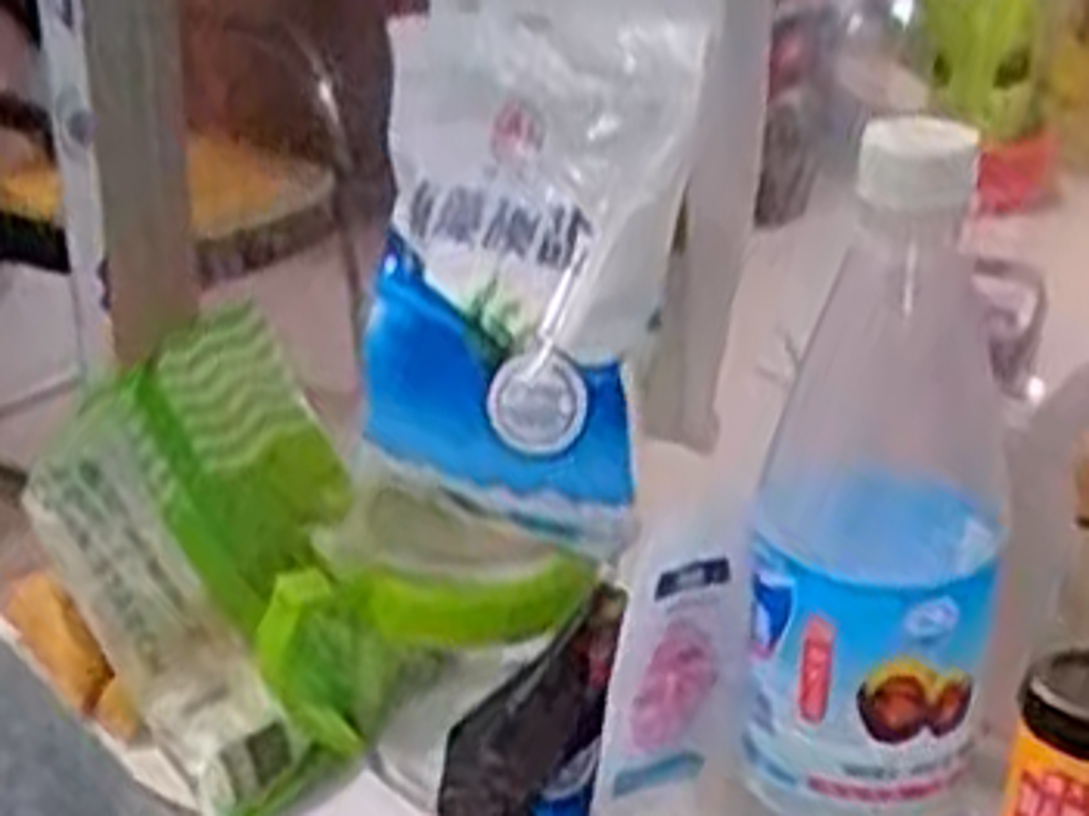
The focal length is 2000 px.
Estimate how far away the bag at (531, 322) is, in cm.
61.6
